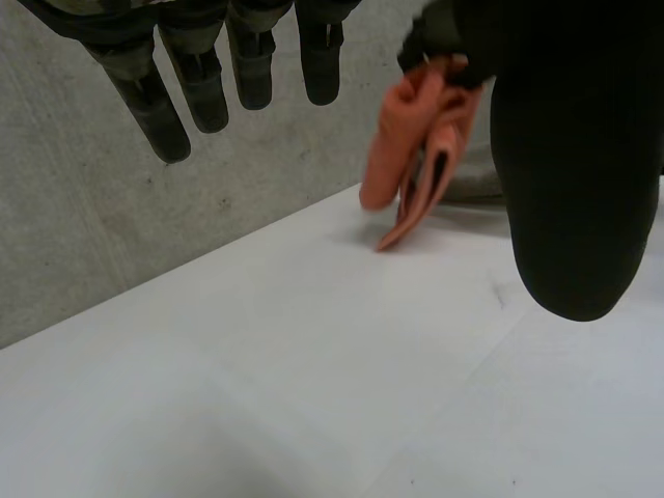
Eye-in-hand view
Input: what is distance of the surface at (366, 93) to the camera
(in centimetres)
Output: Close to 94.0 centimetres.
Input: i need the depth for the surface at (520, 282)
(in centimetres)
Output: It's 43.1 centimetres away.
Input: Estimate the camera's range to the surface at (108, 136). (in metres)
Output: Maybe 0.604 metres.
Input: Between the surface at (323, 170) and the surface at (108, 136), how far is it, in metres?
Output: Somewhere around 0.426 metres.
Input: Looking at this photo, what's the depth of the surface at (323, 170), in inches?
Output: Depth: 35.1 inches.
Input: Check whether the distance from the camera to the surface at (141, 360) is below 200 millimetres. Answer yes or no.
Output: No
